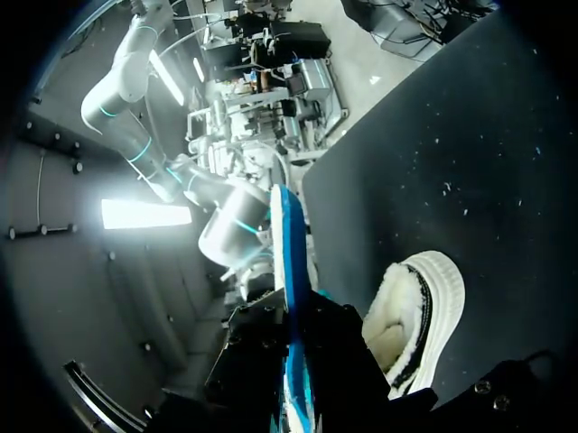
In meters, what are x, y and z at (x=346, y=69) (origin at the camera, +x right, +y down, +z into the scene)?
(0.457, -1.336, 1.237)

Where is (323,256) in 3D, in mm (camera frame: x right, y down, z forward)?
(89, 105, 566)

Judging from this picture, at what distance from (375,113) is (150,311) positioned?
3.74 m

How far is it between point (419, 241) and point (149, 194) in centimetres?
376.7

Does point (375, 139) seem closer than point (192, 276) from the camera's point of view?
Yes

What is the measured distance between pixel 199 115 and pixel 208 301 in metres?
4.59

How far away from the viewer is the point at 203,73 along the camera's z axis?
3.87 meters

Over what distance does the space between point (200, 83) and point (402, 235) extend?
6334 millimetres

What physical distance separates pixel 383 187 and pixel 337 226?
7.85 inches

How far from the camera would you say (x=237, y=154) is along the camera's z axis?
2076 mm

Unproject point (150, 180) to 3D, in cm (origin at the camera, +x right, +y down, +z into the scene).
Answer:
(-43.0, -12.2, 44.2)

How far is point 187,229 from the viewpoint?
417.9 centimetres

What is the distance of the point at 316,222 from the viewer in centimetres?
56.7

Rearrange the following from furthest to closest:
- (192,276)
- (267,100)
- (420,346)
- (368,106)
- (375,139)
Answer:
(192,276) > (267,100) > (368,106) > (375,139) > (420,346)

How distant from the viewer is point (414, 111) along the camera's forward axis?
0.405 ft

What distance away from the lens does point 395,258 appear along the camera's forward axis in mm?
209

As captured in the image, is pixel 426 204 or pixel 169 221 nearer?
pixel 426 204

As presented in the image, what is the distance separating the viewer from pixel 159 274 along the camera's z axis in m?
2.83

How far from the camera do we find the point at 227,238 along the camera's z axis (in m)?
0.35

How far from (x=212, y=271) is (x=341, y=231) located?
5452 millimetres

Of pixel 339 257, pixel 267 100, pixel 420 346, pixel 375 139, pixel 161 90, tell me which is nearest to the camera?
pixel 420 346

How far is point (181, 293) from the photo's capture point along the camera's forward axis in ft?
11.30

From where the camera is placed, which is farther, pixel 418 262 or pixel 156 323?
pixel 156 323
